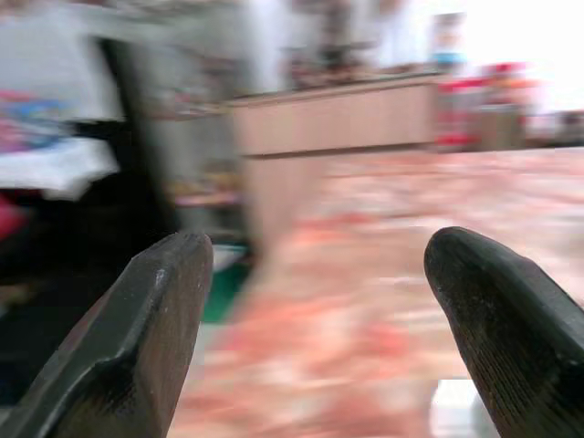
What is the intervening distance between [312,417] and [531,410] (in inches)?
9.47

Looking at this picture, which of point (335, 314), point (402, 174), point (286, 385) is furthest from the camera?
point (402, 174)

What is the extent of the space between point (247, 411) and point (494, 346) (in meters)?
0.256

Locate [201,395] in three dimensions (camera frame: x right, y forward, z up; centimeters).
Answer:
(-7.6, 30.3, -14.3)

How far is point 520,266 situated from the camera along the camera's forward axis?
7.2 cm

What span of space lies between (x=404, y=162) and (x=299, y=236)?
1.412 feet

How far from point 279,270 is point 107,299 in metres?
0.416

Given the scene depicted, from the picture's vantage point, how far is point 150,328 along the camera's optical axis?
2.38 inches

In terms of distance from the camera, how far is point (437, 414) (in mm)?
250

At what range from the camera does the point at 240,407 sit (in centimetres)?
28.7

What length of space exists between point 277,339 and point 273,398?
0.225ft

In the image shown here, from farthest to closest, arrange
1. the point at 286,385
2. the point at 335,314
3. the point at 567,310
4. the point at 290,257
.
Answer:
the point at 290,257 > the point at 335,314 > the point at 286,385 > the point at 567,310

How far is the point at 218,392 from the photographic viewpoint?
30.3 centimetres

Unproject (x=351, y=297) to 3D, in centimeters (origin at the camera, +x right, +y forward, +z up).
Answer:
(6.4, 40.7, -8.3)

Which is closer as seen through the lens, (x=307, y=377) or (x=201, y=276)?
(x=201, y=276)

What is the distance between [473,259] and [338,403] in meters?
0.239

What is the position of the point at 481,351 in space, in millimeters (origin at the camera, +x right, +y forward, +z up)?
(39, 76, -27)

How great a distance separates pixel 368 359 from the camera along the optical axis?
319 mm

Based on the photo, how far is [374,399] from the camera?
0.920 feet

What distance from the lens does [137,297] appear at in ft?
0.212

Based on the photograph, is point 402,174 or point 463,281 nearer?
point 463,281

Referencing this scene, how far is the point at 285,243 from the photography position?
55.1 cm

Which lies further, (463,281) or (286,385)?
(286,385)
